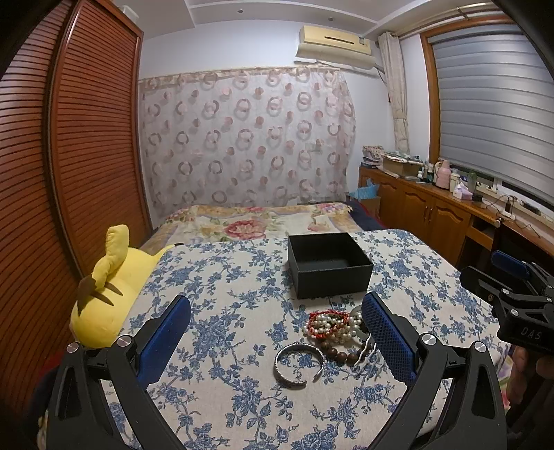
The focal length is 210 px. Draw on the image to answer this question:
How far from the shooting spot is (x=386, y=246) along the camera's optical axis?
0.490 metres

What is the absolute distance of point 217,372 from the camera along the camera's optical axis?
216 millimetres

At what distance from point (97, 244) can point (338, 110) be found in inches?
94.13

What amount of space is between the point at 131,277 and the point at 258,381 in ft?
1.749

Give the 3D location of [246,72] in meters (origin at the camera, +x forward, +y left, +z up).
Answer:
(1.694, 0.308, 1.664)

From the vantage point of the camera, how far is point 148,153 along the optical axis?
1.849 meters

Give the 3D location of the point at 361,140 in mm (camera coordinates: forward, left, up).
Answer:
(2168, -988, 1108)

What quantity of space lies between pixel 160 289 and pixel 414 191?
71.40 inches

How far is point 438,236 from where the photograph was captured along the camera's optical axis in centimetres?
123.5

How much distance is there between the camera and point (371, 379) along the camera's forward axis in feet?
0.640

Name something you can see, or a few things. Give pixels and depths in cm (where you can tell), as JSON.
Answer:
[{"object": "table", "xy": [221, 277], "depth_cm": 39.7}, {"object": "bangle", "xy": [299, 360]}, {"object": "box", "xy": [329, 264]}, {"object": "plush toy", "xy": [107, 287], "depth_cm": 45.6}]

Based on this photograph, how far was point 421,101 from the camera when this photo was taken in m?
1.475

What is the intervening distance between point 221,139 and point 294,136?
75.9 cm

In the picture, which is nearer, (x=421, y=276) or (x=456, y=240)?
(x=421, y=276)

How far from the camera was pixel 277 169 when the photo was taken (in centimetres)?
218.1

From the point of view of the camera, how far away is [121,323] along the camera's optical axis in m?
0.396

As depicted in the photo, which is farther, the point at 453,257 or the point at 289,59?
the point at 289,59

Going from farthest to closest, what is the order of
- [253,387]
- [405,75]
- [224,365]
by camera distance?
[405,75] → [224,365] → [253,387]
